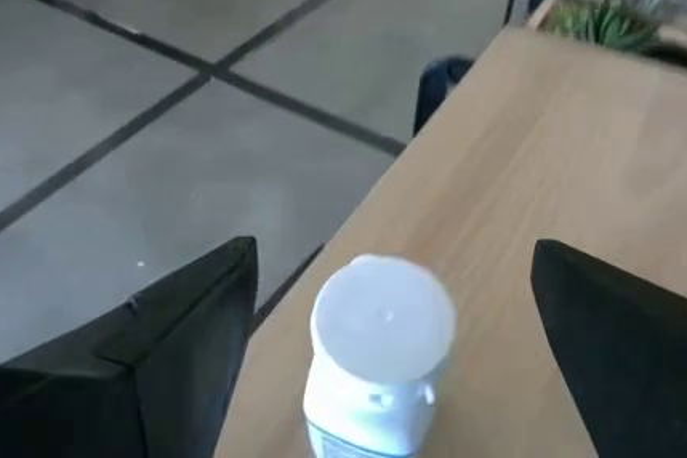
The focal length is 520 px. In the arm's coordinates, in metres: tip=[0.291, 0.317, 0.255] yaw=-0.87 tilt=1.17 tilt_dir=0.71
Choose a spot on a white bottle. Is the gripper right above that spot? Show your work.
White bottle: at (377, 356)
Going straight down, the gripper lands at: (401, 349)
Error right in the picture: about -0.006 m
Error up in the picture: about -0.001 m
Picture right, in the arm's axes = (cos(yaw), sin(yaw)) = (cos(-0.87), sin(-0.87)) = (0.645, -0.764)
Picture up, in the arm's axes = (-sin(yaw), cos(yaw)) = (0.764, 0.645)
Move = error right * picture right + error up * picture up = -0.006 * (0.645, -0.764) + (-0.001) * (0.764, 0.645) = (-0.005, 0.004) m
New position = tip + move = (0.291, 0.317) + (-0.005, 0.004) = (0.286, 0.321) m
Distance to move = sqrt((-0.005)^2 + 0.004^2) = 0.006 m
Lined up (within 0.02 m)? 0.006 < 0.02, so yes
